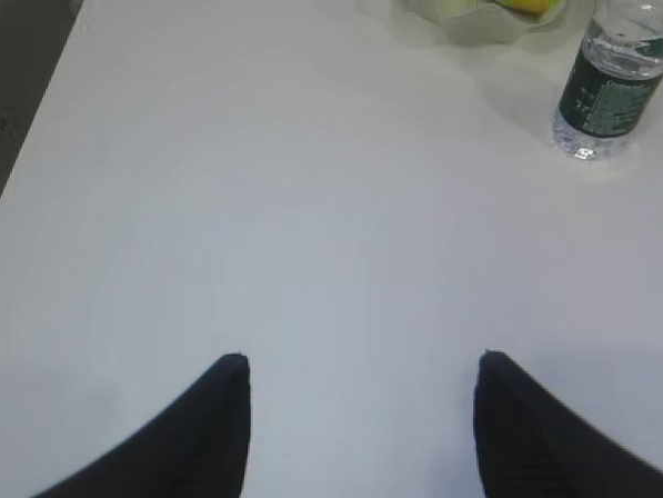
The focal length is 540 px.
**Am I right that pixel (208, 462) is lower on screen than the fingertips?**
yes

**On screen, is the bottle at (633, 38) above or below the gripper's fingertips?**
above

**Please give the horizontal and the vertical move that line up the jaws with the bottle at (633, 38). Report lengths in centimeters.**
17.1 centimeters to the right and 7.2 centimeters up

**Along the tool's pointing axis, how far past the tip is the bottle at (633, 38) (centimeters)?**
27.0 centimeters

